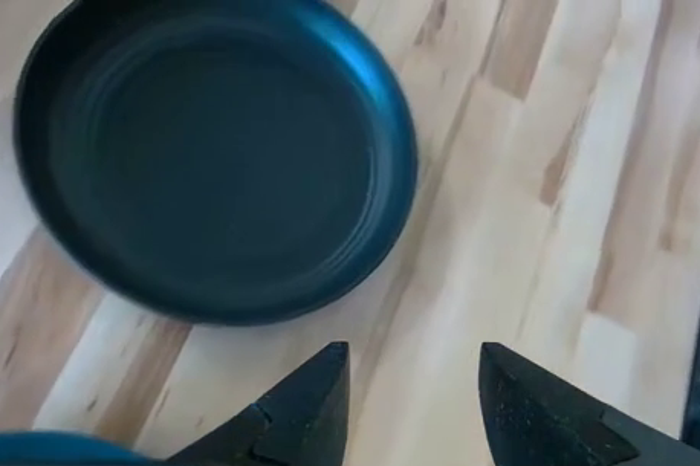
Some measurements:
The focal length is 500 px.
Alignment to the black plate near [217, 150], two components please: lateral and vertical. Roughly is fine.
Left 4 in and up 1 in
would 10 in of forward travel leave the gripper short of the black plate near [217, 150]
No
